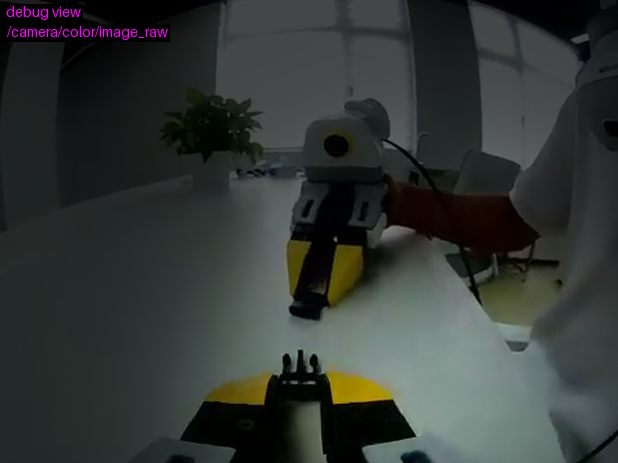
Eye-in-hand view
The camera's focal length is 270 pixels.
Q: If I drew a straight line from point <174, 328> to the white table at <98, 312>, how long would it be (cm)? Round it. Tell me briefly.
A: I'd say 8 cm.
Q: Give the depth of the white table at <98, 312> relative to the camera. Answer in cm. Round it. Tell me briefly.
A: Close to 16 cm.
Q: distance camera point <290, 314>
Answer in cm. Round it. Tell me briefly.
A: Somewhere near 19 cm.
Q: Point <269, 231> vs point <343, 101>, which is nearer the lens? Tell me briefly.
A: Should be point <269, 231>.
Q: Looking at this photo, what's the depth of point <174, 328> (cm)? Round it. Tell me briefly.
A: I'd say 16 cm.
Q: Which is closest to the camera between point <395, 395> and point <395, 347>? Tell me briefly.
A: Point <395, 395>, it seems.
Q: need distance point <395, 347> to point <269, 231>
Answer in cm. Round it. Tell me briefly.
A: Somewhere around 26 cm.
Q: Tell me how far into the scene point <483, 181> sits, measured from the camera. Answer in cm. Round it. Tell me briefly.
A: I'd say 70 cm.
